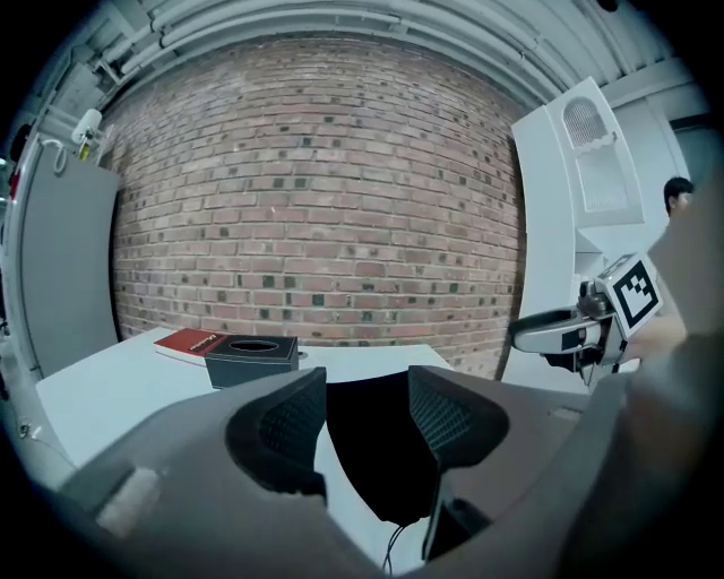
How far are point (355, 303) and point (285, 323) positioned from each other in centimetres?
26.3

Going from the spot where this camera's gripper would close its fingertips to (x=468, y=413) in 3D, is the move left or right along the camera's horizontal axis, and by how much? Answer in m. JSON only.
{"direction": "right", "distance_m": 0.027}

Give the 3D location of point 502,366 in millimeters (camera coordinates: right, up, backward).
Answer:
(817, -472, -787)

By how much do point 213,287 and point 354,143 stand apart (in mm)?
748

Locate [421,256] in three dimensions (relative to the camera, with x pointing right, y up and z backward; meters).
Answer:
(0.215, 0.116, -0.616)

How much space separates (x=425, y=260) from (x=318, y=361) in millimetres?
515

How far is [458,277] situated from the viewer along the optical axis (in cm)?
65.4

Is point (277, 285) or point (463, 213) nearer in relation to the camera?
point (277, 285)

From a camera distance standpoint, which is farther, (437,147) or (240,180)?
(437,147)

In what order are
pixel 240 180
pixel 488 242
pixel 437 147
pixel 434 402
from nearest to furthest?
pixel 434 402
pixel 240 180
pixel 437 147
pixel 488 242

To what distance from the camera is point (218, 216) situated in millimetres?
480

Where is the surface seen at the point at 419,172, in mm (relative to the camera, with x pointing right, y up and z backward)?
(213, 444, -570)

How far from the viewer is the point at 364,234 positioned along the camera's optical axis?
57.4 centimetres

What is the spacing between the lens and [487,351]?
0.74 m

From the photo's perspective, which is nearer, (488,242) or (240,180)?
(240,180)

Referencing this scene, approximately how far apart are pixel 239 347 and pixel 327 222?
17.85 inches

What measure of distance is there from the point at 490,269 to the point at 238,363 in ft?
3.15

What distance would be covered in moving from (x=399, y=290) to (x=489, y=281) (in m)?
0.45

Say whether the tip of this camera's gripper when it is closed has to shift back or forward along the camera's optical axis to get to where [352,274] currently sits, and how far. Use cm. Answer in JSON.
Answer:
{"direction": "forward", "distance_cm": 47.6}

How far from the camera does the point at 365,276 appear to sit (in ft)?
1.95

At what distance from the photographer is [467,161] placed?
1.947 feet

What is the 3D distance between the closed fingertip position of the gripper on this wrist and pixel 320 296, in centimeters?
49.5

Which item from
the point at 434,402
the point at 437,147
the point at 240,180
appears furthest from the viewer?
the point at 437,147

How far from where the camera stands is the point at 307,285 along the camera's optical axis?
0.57m

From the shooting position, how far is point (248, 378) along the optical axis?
0.995 feet

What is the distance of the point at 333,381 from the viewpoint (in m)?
0.40

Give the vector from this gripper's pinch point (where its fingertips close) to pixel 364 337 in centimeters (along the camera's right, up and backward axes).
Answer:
(-0.5, -13.6, -51.4)
